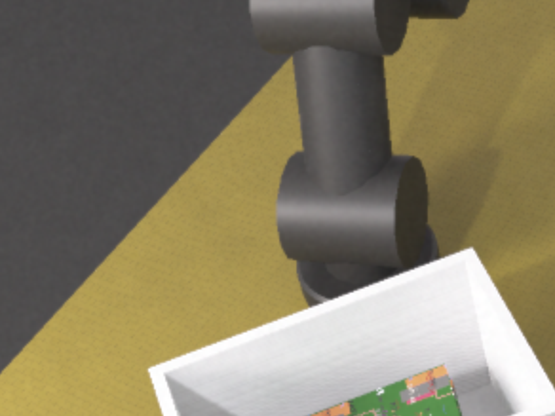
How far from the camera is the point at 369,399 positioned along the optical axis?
4.914ft

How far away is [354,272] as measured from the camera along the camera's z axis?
5.478ft

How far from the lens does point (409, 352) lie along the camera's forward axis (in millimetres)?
1535

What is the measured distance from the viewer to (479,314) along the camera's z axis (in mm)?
1511

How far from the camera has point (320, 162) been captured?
1611 mm
